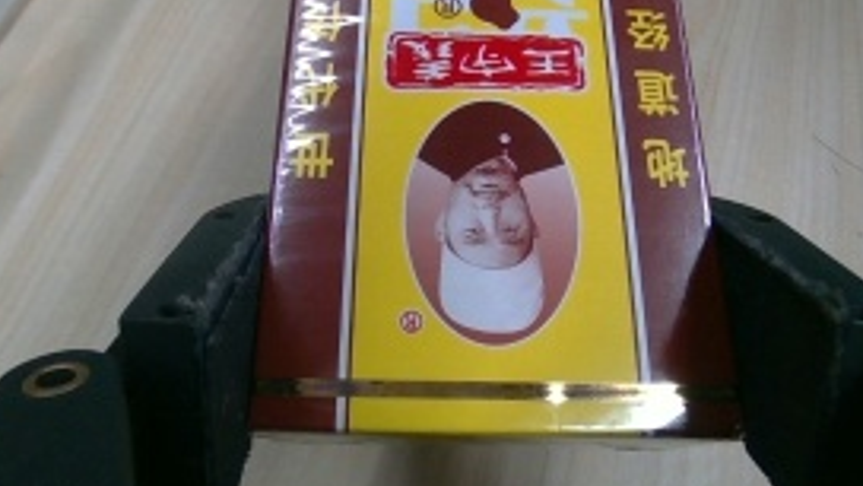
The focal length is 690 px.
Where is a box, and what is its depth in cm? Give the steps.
Location: (493, 281)
Edge pixels: (280, 127), (696, 127)
Apparent size = 696 - 280 = 416 px
Real size ≈ 5.1 cm
Depth = focal length × real size / apparent size = 690 × 5.1 / 416 = 8.5 cm
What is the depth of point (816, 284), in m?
0.066
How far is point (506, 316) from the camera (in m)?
0.076
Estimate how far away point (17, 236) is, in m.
0.167
